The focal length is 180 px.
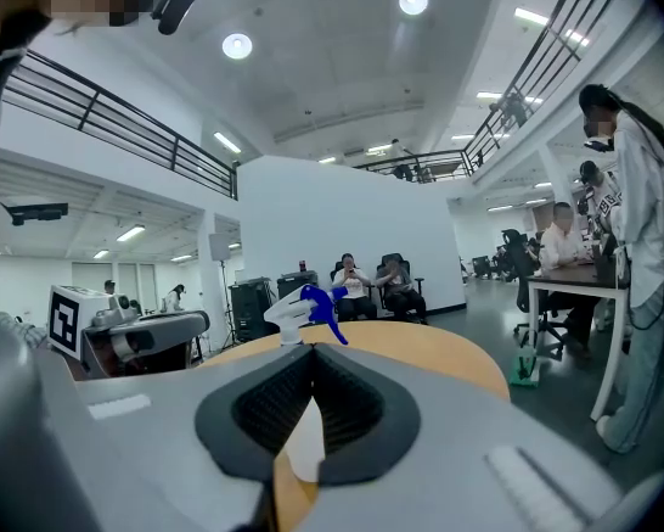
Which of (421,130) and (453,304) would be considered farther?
(421,130)

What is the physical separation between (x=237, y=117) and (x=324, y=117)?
6.524 ft

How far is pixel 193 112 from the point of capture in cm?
222.8

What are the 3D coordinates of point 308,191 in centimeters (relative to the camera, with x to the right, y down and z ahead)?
(-36.4, -116.1, 271.6)

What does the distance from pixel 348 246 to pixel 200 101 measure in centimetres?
398.1

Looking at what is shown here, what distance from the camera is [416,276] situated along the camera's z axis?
2492mm

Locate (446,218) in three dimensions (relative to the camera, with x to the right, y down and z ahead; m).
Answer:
(1.729, -0.691, 2.476)

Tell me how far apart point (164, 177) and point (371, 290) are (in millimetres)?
3117

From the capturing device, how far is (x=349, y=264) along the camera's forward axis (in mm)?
2279

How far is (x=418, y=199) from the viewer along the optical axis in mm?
2525

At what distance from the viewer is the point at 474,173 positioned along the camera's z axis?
2919 mm

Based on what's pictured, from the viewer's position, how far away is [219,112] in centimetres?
266.1

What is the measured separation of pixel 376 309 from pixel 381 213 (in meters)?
1.36

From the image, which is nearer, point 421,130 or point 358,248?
point 358,248

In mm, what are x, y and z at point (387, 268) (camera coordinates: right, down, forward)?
(725, 34, 2365)

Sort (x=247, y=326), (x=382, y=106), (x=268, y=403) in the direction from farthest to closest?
(x=382, y=106) > (x=247, y=326) > (x=268, y=403)

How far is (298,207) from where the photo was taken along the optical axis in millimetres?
2725

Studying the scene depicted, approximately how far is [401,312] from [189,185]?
10.934ft

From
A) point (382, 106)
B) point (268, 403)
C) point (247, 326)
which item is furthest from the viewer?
point (382, 106)

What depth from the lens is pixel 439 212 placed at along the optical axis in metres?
2.49

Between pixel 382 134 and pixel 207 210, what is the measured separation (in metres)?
4.70

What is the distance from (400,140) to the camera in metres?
4.56

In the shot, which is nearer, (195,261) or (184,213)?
(184,213)
